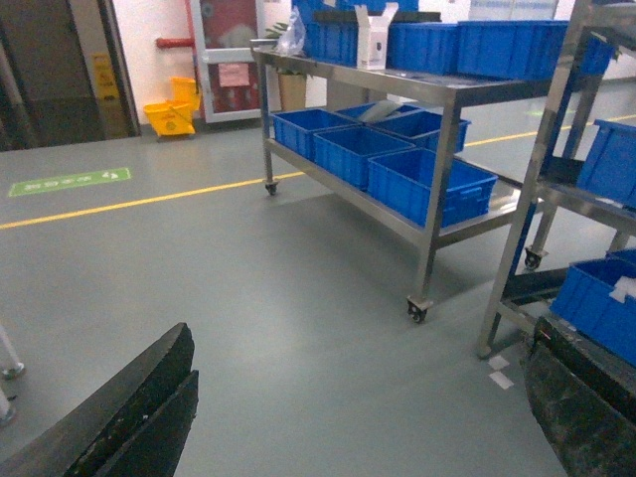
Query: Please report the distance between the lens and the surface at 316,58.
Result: 199.3 cm
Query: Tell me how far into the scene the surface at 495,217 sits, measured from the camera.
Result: 155.8 cm
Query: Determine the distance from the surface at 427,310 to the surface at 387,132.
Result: 93.7 cm
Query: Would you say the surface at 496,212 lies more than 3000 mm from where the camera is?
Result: No
